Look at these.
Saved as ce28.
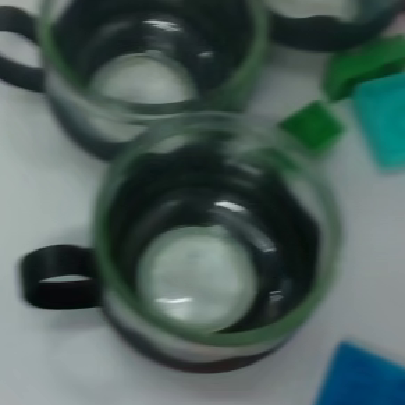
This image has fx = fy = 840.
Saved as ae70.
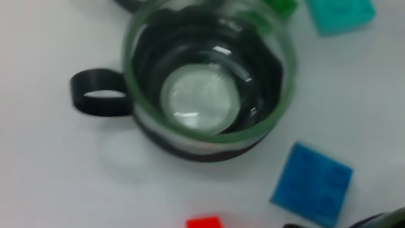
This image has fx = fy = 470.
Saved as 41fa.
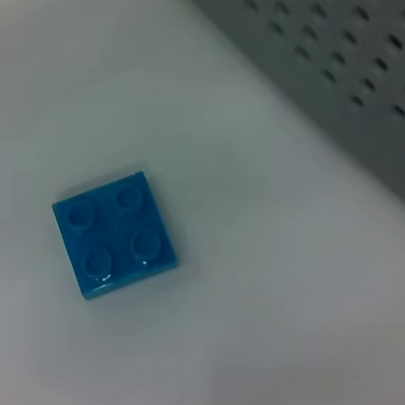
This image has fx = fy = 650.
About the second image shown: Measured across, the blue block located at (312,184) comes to 3.2 cm.
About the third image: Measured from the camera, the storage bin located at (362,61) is 17.0 cm away.
